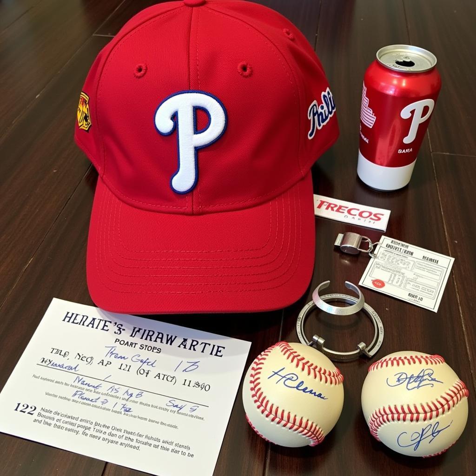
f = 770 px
Longest visible extent of the small printed card @ (x=408, y=273) in mm? No need to be exact. Format: JSON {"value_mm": 63}
Estimate the physical length of the cap brim from the picture. In mm, please. No need to be exact. Format: JSON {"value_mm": 164}
Tell me which of the small printed card @ (x=408, y=273) and the autographed baseball @ (x=415, y=403) sits nearer to the lens. Format: JSON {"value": "autographed baseball"}
